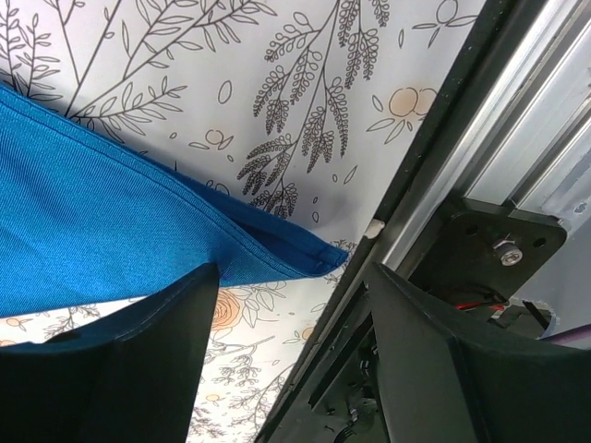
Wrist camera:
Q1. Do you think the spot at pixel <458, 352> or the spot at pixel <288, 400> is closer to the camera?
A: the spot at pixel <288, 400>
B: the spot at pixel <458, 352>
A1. B

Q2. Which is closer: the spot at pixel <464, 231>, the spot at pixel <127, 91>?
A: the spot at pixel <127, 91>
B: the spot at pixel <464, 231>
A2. A

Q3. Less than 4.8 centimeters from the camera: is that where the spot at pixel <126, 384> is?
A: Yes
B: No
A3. B

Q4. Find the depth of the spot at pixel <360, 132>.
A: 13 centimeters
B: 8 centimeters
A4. A

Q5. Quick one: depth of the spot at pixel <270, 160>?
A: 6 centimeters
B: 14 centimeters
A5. B

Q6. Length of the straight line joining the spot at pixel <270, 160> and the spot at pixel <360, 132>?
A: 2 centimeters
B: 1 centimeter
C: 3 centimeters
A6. C

